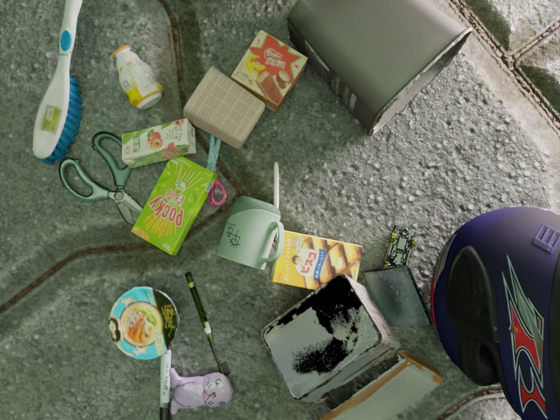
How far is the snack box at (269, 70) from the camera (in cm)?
109.7
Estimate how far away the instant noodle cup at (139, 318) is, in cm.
106.4
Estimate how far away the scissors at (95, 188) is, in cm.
113.4
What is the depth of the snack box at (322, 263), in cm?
108.6
